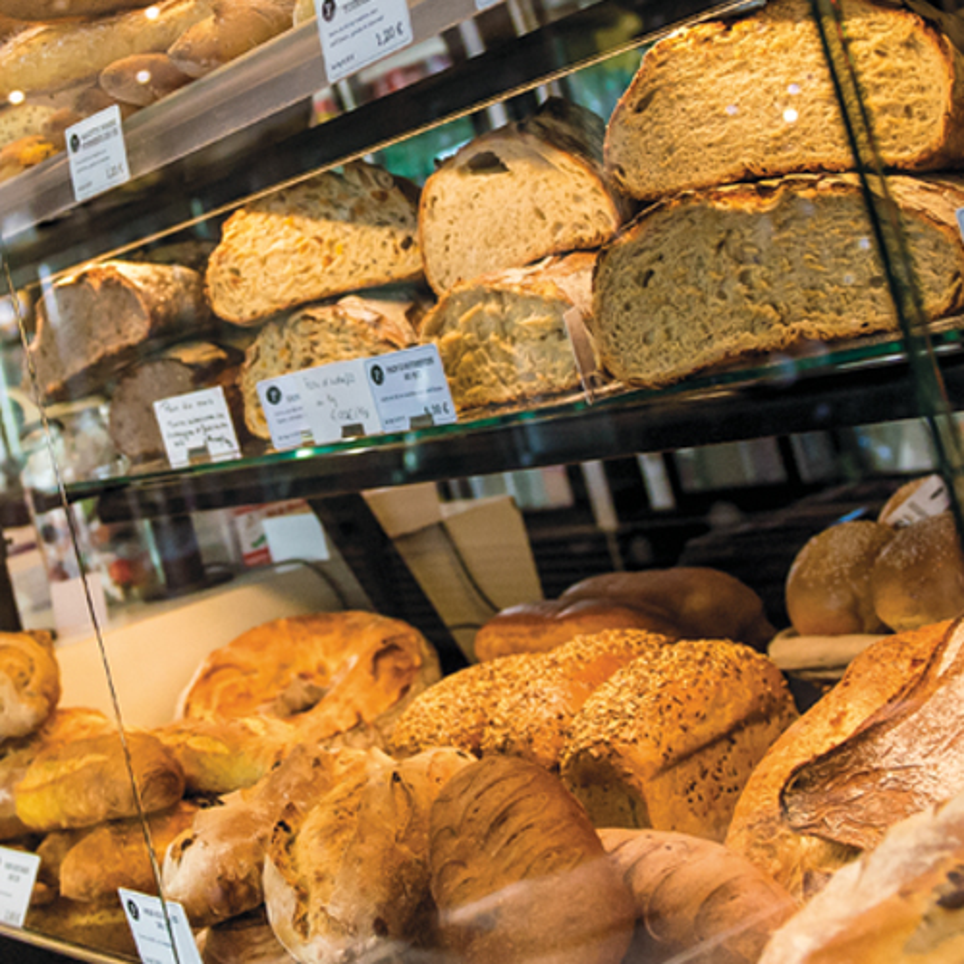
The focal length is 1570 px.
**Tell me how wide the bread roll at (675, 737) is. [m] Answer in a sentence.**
I'd put it at 0.14 m.

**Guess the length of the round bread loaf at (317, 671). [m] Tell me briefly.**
Roughly 0.25 m.

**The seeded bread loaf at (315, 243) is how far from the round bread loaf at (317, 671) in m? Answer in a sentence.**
The distance is about 0.45 m.

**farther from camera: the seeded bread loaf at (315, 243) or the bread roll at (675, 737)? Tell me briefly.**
The seeded bread loaf.

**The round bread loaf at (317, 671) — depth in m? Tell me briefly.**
Around 1.56 m.

